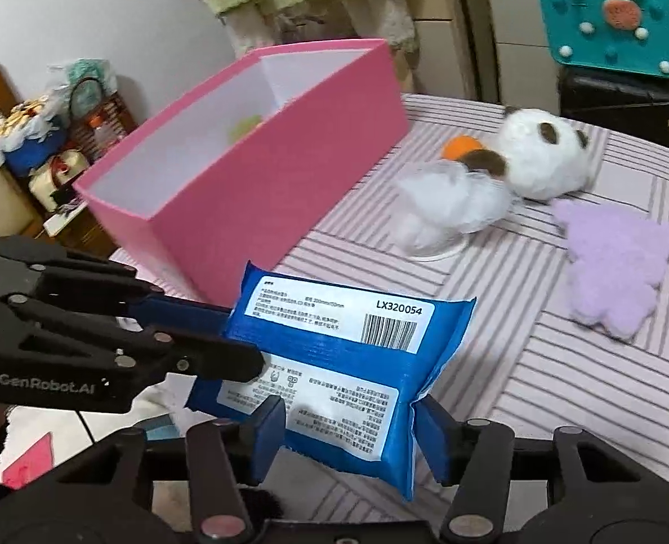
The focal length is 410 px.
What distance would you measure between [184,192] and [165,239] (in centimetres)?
3.3

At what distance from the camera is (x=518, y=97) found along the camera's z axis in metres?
1.031

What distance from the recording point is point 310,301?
0.181 meters

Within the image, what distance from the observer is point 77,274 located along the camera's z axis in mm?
176

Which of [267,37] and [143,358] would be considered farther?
[267,37]

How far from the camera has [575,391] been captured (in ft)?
0.665

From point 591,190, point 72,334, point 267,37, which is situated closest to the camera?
point 72,334

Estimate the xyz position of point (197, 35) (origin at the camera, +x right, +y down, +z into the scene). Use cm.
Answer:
(-51.3, -89.8, 134.2)

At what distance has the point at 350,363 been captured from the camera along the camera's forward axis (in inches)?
6.02

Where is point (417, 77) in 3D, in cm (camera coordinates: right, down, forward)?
(27.9, -67.7, 132.3)

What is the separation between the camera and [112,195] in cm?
40.2

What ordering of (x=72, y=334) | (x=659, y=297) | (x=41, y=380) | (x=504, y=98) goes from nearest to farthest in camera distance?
(x=41, y=380) < (x=72, y=334) < (x=659, y=297) < (x=504, y=98)

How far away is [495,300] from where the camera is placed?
0.857 ft

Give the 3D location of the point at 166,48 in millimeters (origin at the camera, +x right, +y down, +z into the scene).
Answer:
(-608, -828, 1291)

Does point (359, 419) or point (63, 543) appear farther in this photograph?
point (359, 419)

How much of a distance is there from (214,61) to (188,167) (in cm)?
122.6

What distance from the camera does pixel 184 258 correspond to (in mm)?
275

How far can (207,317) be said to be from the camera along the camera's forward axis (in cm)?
20.3

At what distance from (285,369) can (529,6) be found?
1.080 m

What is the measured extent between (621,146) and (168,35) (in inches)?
58.55

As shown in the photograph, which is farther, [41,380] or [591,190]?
[591,190]

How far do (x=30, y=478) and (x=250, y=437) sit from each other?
0.750m

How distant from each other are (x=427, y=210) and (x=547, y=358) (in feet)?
0.406
